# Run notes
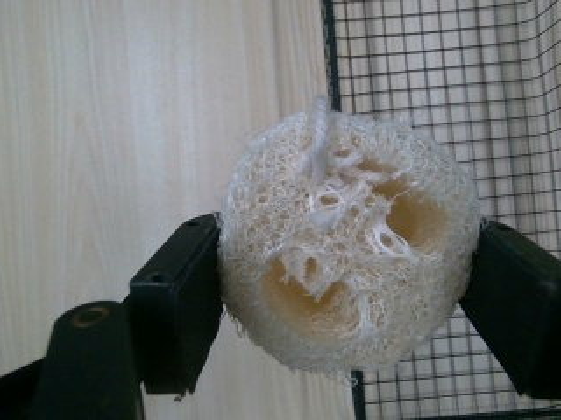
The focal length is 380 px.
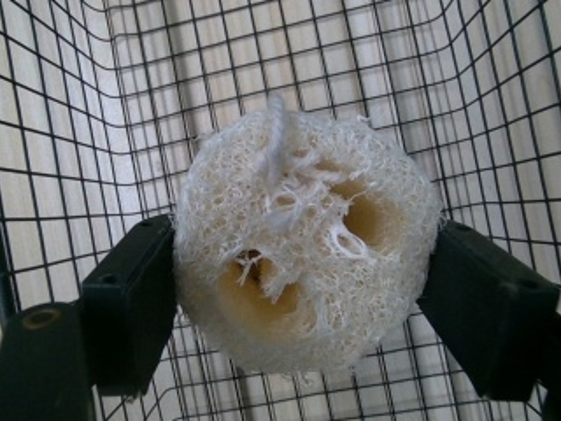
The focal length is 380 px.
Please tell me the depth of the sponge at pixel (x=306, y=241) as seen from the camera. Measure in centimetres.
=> about 7.1 centimetres
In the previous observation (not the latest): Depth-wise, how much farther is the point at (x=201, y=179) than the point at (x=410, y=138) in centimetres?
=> about 19.8 centimetres
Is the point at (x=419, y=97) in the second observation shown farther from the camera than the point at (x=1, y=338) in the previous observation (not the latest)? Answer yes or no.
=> no
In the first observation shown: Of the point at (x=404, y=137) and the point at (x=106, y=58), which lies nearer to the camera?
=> the point at (x=404, y=137)
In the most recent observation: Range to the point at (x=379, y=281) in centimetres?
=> about 7.4 centimetres
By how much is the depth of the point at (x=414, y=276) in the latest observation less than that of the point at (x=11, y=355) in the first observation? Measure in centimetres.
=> 19.6 centimetres
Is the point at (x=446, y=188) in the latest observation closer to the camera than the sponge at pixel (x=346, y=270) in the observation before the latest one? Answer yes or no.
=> no
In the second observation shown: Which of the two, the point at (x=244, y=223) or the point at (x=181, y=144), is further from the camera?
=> the point at (x=181, y=144)
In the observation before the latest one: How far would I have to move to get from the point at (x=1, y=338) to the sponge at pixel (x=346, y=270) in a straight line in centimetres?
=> about 29.6 centimetres
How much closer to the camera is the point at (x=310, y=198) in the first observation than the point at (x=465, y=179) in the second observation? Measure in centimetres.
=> 9.2 centimetres
